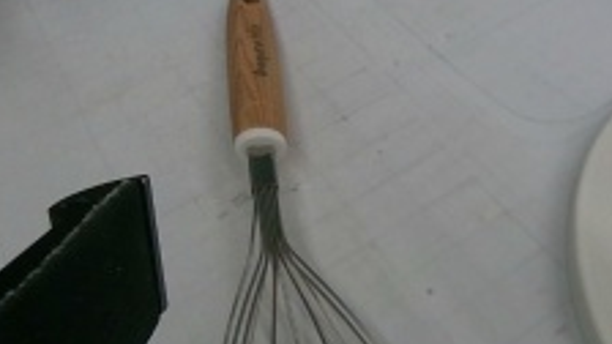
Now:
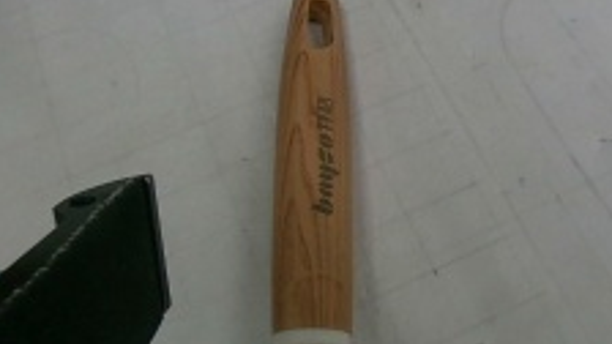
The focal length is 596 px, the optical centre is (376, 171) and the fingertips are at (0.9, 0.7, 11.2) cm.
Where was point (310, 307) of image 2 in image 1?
[256, 120]
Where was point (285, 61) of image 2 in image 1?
[228, 18]
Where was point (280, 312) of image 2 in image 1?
[237, 126]
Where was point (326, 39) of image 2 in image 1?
out of view
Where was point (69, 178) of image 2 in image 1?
[81, 112]
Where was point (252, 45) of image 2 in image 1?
[204, 22]
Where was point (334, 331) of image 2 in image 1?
[276, 132]
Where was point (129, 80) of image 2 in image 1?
[119, 53]
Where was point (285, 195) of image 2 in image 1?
[234, 70]
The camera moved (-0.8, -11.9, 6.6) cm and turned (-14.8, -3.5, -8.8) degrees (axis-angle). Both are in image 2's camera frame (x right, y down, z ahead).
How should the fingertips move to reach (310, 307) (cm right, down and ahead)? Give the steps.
In image 1: (256, 120)
Lens distortion: small
Corrected for the turn = (256, 120) rotated by (14.8, 3.5, 8.8) degrees = (309, -57)
Parallax in y = -57 - 307 = -364 px
Pixels from centre = -57 - 171 = -228 px
Depth = (focal length × move down - pixels from centre × move ahead) / parallax = (596 × (-11.9) - (-228) × 6.6) / (-364) = (-7092.4 - (-1504.8)) / (-364) = -5587.6 / (-364) = 15.4 cm
Right of the camera = (x - centre x) × depth / focal length = (310 - 376) × 15.4 / 596 = -1.7 cm
Down from the camera = (y - centre y) × depth / focal length = (307 - 171) × 15.4 / 596 = 3.5 cm
Offset = (right, down, depth) - fingertips = (-1.7, 3.5, 15.4) - (0.9, 0.7, 11.2) = (-2.6, 2.8, 4.2) cm
Between the fingers? no
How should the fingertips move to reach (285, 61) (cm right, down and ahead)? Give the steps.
In image 1: (228, 18)
Lens distortion: small
Corrected for the turn = (228, 18) rotated by (14.8, 3.5, 8.8) degrees = (292, -179)
Parallax in y = -179 - 61 = -240 px
Pixels from centre = -179 - 171 = -350 px
Depth = (focal length × move down - pixels from centre × move ahead) / parallax = (596 × (-11.9) - (-350) × 6.6) / (-240) = (-7092.4 - (-2310)) / (-240) = -4782.4 / (-240) = 19.9 cm
Right of the camera = (x - centre x) × depth / focal length = (285 - 376) × 19.9 / 596 = -3.0 cm
Down from the camera = (y - centre y) × depth / focal length = (61 - 171) × 19.9 / 596 = -3.7 cm
Offset = (right, down, depth) - fingertips = (-3.0, -3.7, 19.9) - (0.9, 0.7, 11.2) = (-3.9, -4.4, 8.7) cm
Between the fingers? no
